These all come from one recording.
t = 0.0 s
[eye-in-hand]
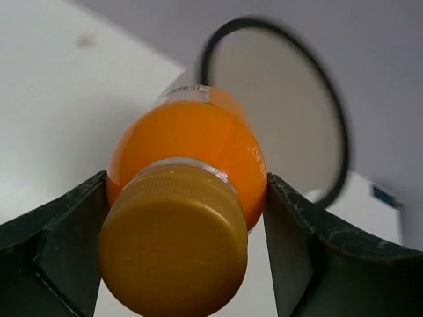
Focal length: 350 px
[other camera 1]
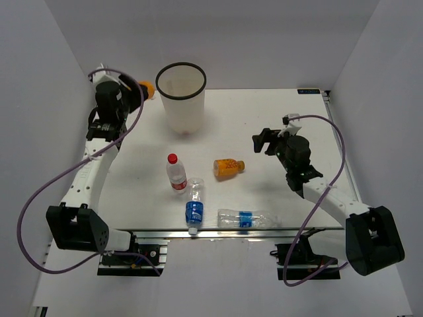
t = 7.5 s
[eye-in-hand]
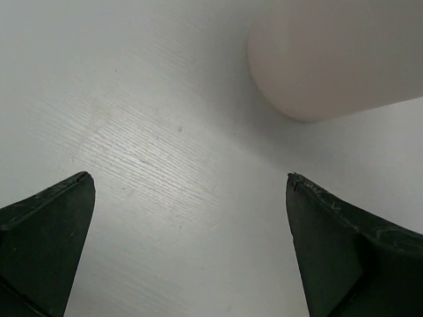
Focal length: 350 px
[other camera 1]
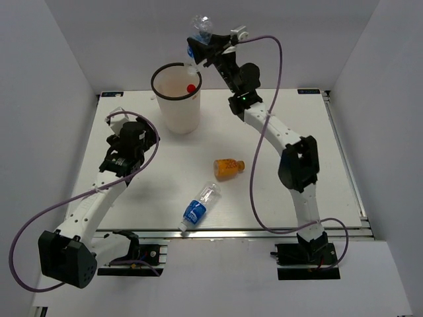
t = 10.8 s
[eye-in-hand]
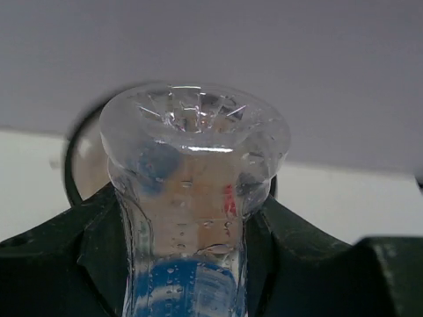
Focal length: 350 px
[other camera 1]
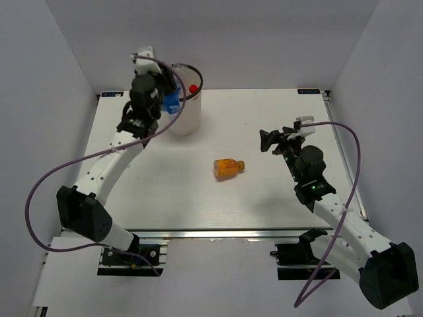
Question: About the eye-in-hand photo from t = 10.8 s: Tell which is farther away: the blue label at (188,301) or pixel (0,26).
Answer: Pixel (0,26).

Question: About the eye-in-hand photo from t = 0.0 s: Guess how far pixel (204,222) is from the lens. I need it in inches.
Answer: ~3.4 in.

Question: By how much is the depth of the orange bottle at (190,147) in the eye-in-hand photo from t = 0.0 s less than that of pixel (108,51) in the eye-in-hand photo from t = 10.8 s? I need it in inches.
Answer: 13.6 in.

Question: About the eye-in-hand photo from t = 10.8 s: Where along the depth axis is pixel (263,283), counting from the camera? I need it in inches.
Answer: ~3.5 in.

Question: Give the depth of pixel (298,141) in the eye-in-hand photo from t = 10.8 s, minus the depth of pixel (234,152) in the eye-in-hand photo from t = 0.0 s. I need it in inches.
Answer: 20.1 in.

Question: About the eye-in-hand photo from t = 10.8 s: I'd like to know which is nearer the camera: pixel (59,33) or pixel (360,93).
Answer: Pixel (59,33).

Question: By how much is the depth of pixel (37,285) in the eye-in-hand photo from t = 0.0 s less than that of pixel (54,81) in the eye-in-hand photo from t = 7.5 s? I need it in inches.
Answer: 9.7 in.

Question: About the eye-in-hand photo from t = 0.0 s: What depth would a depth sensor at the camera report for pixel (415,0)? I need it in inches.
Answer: ~16.4 in.

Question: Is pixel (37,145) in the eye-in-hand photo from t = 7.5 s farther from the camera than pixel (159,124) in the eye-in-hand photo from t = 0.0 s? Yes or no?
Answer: Yes.

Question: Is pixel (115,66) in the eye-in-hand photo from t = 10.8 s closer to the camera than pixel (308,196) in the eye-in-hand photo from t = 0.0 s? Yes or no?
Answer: No.

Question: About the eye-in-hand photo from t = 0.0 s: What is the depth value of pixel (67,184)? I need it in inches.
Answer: ~16.7 in.

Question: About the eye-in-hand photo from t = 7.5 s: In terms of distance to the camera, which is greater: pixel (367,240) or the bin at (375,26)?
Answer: The bin at (375,26).

